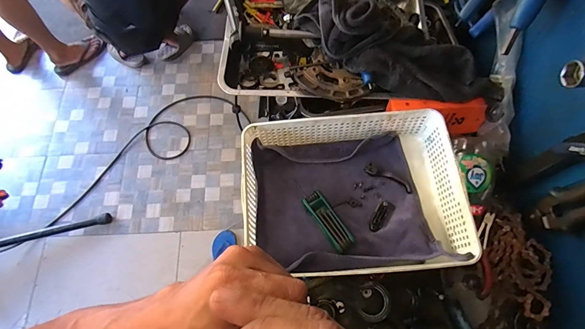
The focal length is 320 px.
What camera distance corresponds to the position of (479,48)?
1.998ft

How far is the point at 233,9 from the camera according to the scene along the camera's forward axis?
1.978ft

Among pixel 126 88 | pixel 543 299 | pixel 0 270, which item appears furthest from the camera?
pixel 126 88

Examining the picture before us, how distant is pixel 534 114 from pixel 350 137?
288 millimetres

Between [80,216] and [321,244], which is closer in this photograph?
[321,244]

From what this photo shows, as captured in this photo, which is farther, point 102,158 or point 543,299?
point 102,158

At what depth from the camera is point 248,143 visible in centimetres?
54.5

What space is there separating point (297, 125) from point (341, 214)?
0.554 ft

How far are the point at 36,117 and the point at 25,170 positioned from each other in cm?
31.4

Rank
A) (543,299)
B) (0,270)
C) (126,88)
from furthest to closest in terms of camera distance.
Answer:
(126,88), (0,270), (543,299)

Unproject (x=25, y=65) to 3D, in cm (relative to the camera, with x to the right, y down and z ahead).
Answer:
(-143.1, -53.0, 170.6)

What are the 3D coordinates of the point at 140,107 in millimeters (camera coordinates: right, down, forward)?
(-786, -293, 1644)

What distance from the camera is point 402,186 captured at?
1.816ft

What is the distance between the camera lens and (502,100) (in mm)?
533

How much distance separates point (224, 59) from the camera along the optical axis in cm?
59.3

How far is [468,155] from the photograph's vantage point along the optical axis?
52.9 cm

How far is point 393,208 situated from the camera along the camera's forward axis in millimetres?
540

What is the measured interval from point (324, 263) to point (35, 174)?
164.0 cm

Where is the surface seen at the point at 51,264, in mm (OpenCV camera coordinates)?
(-1034, 431, 1363)

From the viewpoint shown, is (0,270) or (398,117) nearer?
(398,117)

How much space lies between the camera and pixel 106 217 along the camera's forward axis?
4.622ft

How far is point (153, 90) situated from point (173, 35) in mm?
309

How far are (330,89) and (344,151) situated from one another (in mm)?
115
